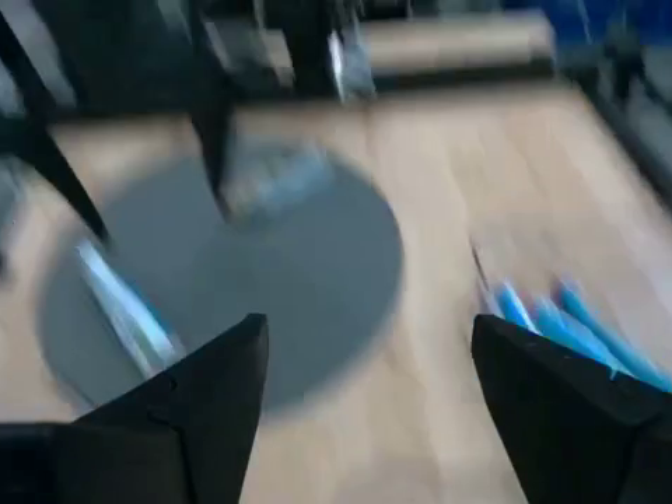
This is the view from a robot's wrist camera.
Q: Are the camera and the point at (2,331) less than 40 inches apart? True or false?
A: True
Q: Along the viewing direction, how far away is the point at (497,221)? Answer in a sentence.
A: The z-distance from the camera to the point at (497,221) is 18.7 inches.
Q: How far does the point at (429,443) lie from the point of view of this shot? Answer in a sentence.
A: The point at (429,443) has a depth from the camera of 13.4 inches.
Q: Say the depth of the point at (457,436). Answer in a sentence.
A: The camera sees the point at (457,436) at a depth of 13.5 inches.
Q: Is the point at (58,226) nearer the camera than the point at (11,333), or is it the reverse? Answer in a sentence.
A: Between the point at (58,226) and the point at (11,333), the lens is nearest to the point at (11,333).
